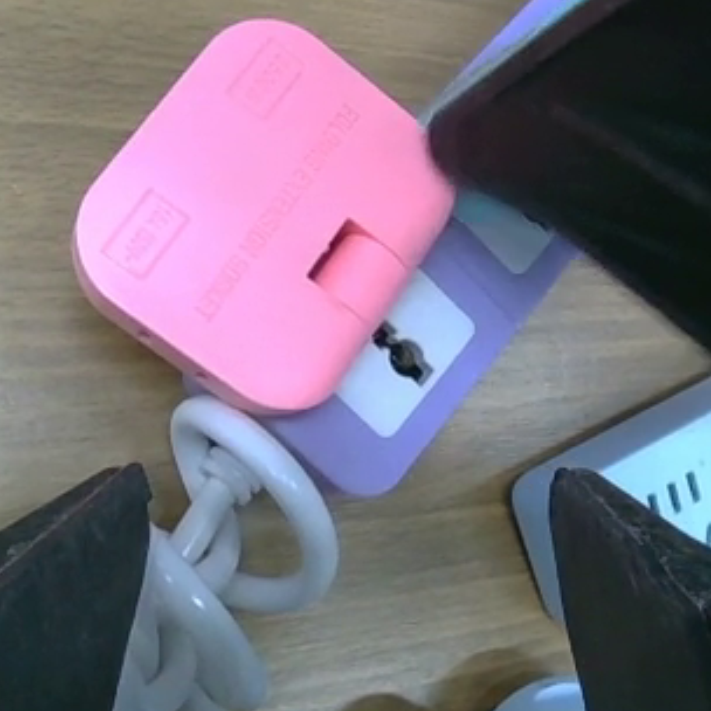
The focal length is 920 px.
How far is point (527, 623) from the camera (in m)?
0.231
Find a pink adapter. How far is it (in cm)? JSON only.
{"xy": [256, 230], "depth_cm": 16.5}
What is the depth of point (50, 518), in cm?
12.0
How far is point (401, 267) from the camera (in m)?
0.174
